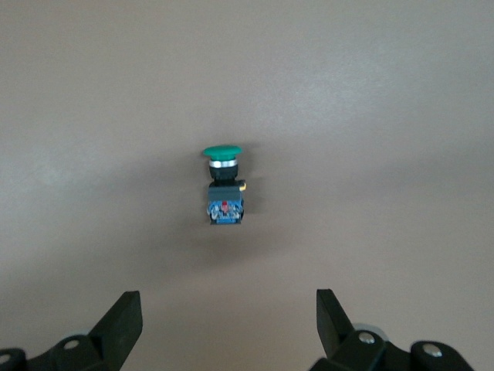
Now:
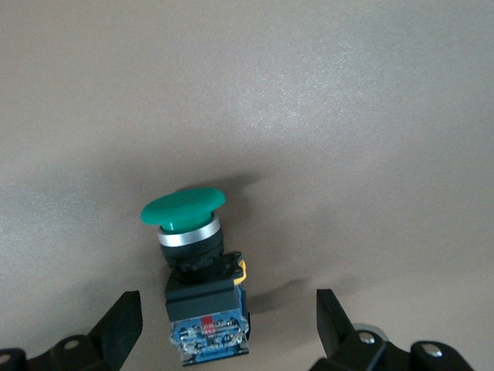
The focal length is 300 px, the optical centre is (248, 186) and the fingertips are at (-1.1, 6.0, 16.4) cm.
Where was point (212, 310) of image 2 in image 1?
[227, 198]
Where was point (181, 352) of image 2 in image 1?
[210, 218]
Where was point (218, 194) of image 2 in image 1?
[239, 148]
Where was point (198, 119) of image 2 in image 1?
[235, 112]
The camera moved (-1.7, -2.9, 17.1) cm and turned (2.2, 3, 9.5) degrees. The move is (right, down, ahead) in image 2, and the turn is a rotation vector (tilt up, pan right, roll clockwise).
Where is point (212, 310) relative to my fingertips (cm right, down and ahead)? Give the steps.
Match in image 1: (227, 198)
Lens distortion: small
Without the rotation = (227, 198) rotated by (-2.2, -3, -9.5) degrees = (214, 214)
Parallax in y = 214 - 310 = -96 px
Pixels from centre = 214 - 186 = 28 px
Depth = (focal length · move down - pixels from centre · move ahead) / parallax = (300 · (-2.9) - 28 · 17.1) / (-96) = (-870 - 478.8) / (-96) = -1348.8 / (-96) = 14.0 cm
Right of the camera = (x - centre x) · depth / focal length = (212 - 248) · 14.0 / 300 = -1.7 cm
Down from the camera = (y - centre y) · depth / focal length = (310 - 186) · 14.0 / 300 = 5.8 cm
Offset = (right, down, depth) - fingertips = (-1.7, 5.8, 14.0) - (-1.1, 6.0, 16.4) = (-0.6, -0.2, -2.4) cm
Between the fingers? yes
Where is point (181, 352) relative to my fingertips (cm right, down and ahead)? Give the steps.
Match in image 1: (210, 218)
Lens distortion: small
Without the rotation = (210, 218) rotated by (-2.2, -3, -9.5) degrees = (201, 237)
Parallax in y = 237 - 352 = -115 px
Pixels from centre = 237 - 186 = 51 px
Depth = (focal length · move down - pixels from centre · move ahead) / parallax = (300 · (-2.9) - 51 · 17.1) / (-115) = (-870 - 872.1) / (-115) = -1742.1 / (-115) = 15.1 cm
Right of the camera = (x - centre x) · depth / focal length = (181 - 248) · 15.1 / 300 = -3.4 cm
Down from the camera = (y - centre y) · depth / focal length = (352 - 186) · 15.1 / 300 = 8.4 cm
Offset = (right, down, depth) - fingertips = (-3.4, 8.4, 15.1) - (-1.1, 6.0, 16.4) = (-2.3, 2.4, -1.3) cm
Between the fingers? no
